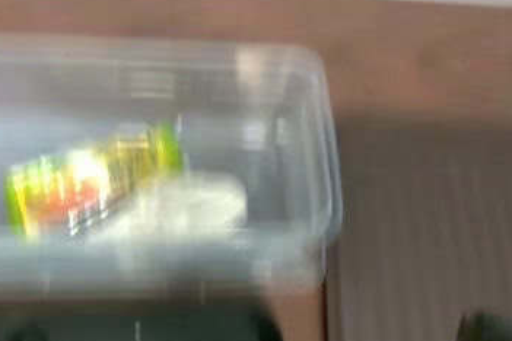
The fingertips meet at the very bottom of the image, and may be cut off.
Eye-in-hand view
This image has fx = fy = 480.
The axial distance from the jaws to the snack wrapper is 0.24 m.
Compared with the fingertips, the snack wrapper sits off to the side by 0.14 m left.
